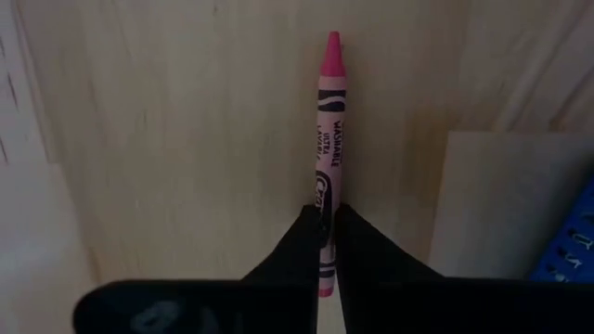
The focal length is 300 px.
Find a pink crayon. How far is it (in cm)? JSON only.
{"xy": [332, 74], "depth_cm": 8.6}
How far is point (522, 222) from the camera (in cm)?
10.5
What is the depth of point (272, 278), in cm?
5.8
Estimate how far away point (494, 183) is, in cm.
10.1
